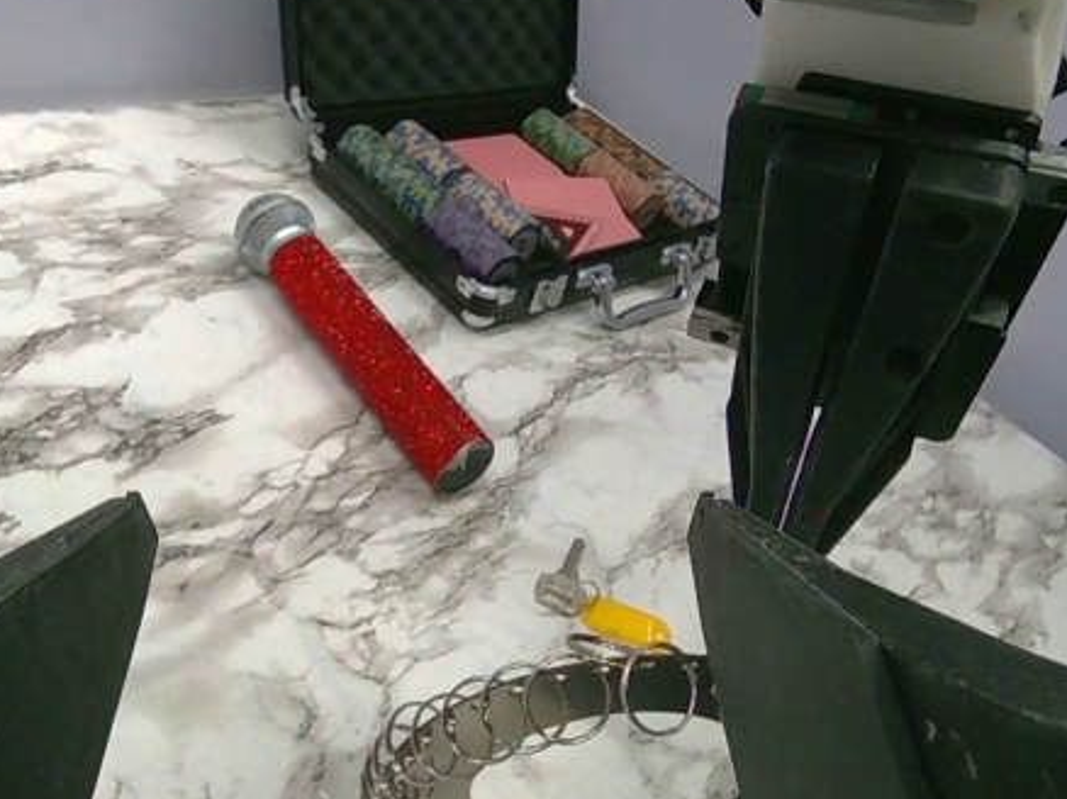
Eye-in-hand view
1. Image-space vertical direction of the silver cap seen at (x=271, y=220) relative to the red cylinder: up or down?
up
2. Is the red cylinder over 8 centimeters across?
Nope.
